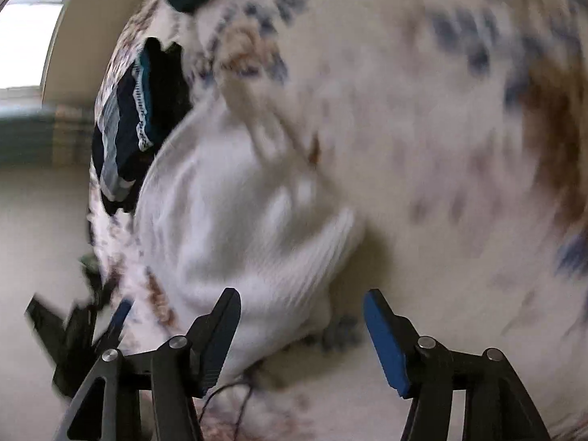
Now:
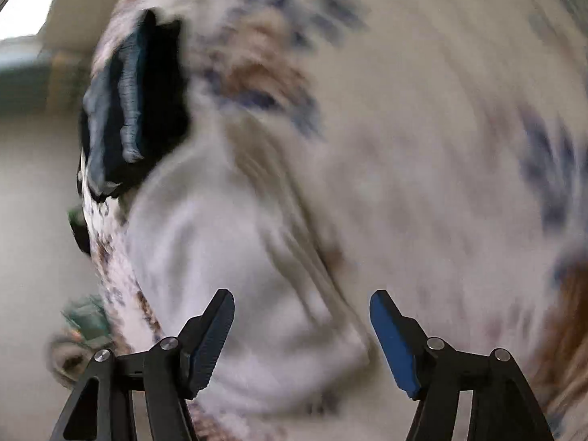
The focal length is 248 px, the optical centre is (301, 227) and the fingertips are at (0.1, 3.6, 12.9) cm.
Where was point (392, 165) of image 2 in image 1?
[343, 74]
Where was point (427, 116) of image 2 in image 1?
[360, 39]
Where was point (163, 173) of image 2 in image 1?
[171, 137]
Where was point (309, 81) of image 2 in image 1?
[277, 49]
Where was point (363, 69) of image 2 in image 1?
[309, 30]
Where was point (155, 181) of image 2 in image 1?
[165, 146]
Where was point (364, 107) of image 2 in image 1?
[316, 51]
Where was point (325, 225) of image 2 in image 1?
[304, 131]
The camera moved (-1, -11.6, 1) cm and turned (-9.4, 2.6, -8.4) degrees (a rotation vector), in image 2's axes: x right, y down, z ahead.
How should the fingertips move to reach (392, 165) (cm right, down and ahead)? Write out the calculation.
In image 1: (343, 74)
Lens distortion: too large to triangulate
Depth ≈ 15.4 cm
Right of the camera ≈ 6.0 cm
Down from the camera ≈ -4.2 cm
From the fingertips = (right, down, depth) - fingertips = (6.0, -4.2, 15.4) - (0.1, 3.6, 12.9) = (5.9, -7.8, 2.5) cm
If I closed now, would that point be between the fingertips? no
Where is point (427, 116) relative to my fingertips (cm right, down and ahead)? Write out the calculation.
In image 1: (360, 39)
Lens distortion: too large to triangulate
Depth ≈ 13.5 cm
Right of the camera ≈ 8.2 cm
Down from the camera ≈ -7.2 cm
From the fingertips = (right, down, depth) - fingertips = (8.2, -7.2, 13.5) - (0.1, 3.6, 12.9) = (8.1, -10.8, 0.6) cm
If I closed now, would that point be between the fingertips? no
